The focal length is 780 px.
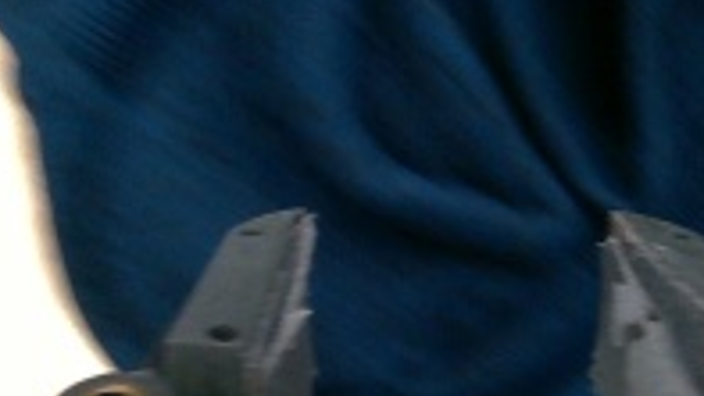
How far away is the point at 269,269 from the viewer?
0.087 m

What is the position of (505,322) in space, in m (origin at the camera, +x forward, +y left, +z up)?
(0.200, -0.040, -0.033)

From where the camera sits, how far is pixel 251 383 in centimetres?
7.0

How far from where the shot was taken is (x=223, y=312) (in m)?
0.078

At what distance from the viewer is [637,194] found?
0.715 ft

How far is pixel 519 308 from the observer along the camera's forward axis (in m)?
0.201

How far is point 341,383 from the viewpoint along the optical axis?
19.5 centimetres

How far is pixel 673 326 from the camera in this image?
84mm

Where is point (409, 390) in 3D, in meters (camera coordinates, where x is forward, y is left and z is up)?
(0.196, -0.015, -0.049)

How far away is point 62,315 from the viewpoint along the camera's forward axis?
23.5cm

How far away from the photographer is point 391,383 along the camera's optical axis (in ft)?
0.643
